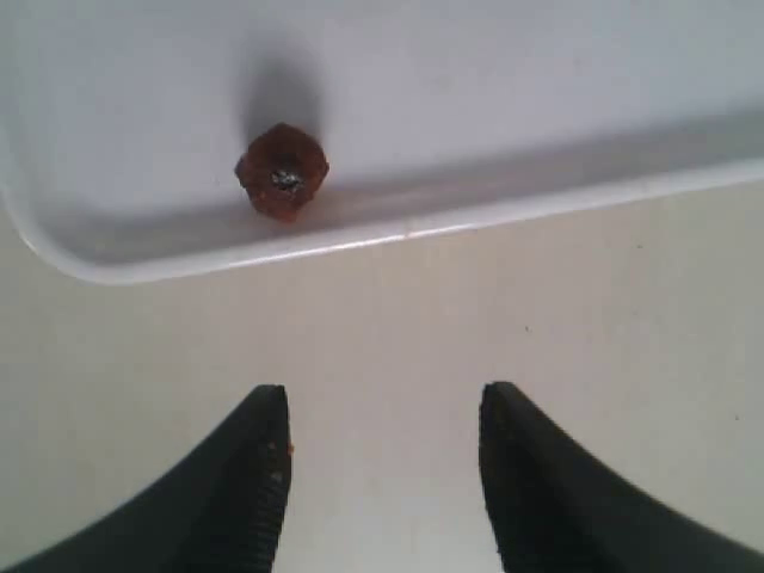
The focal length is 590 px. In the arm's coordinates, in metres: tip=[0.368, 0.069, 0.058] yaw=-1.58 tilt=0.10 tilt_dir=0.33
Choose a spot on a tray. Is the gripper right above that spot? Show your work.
Tray: pixel (460, 114)
Going straight down, the gripper lands at: (388, 308)
Offset right in the image ≈ 0.019 m
Offset up in the image ≈ 0.062 m
Image right, in the arm's axes = (cos(yaw), sin(yaw)) = (cos(-1.58), sin(-1.58)) = (-0.009, -1.000)
Image up, in the arm's axes = (-sin(yaw), cos(yaw)) = (1.000, -0.009)
Move = offset right · image right + offset up · image up = 0.019 · (-0.009, -1.000) + 0.062 · (1.000, -0.009) = (0.062, -0.020) m
Goal = tip + move = (0.368, 0.069) + (0.062, -0.020) = (0.430, 0.049) m
Length of the move = √(0.062² + (-0.020)²) = 0.065 m
Lined up (within 0.02 m)? 0.065 ≥ 0.02, so no
